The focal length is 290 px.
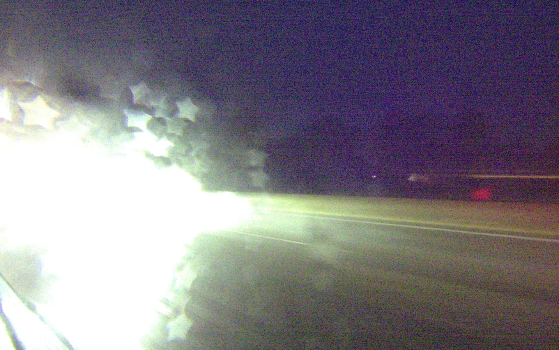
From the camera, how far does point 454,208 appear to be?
930 cm

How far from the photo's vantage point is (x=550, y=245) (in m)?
6.24

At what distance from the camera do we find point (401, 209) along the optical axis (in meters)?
10.4

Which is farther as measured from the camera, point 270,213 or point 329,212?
point 270,213

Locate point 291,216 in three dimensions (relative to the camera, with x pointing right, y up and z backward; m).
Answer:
(0.73, -1.85, -13.18)

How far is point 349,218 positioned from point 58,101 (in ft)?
32.9

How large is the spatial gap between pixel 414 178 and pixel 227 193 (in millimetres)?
37442

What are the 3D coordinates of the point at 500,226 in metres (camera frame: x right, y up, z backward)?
(6.46, -1.47, -8.34)

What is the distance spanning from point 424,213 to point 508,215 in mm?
2216

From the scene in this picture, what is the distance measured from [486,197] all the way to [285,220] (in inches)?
305

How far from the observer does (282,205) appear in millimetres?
13865

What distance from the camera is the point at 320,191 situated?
1305cm

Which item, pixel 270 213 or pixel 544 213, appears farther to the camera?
pixel 270 213

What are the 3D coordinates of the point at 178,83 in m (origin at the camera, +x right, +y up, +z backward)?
(-0.51, 0.46, -1.53)

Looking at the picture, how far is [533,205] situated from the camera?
26.4ft

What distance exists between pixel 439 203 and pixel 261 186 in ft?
27.0

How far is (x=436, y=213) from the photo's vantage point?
9600mm

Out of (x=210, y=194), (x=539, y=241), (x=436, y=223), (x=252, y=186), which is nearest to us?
(x=539, y=241)

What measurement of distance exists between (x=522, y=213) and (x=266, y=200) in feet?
32.3

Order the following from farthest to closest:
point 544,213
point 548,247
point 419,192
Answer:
point 419,192 > point 544,213 > point 548,247

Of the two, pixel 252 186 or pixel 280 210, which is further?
pixel 252 186

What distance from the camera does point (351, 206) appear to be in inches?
458

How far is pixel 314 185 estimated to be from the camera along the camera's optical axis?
1297cm
